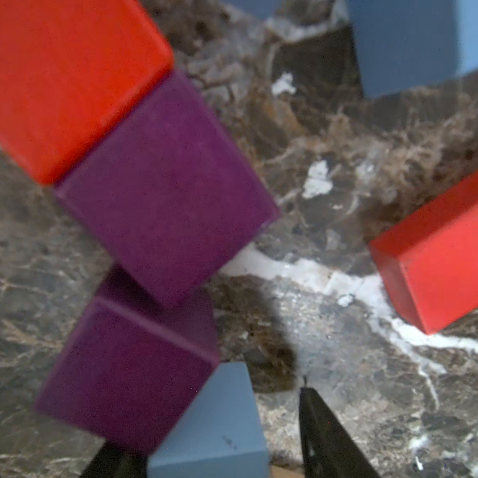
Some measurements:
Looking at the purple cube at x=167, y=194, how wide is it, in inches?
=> It's about 1.1 in across.
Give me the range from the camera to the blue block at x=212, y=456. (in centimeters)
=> Roughly 6.6 cm from the viewpoint.
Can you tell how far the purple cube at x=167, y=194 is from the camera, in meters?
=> I'd estimate 0.048 m.
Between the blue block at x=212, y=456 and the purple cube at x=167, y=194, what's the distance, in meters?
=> Straight line: 0.058 m.
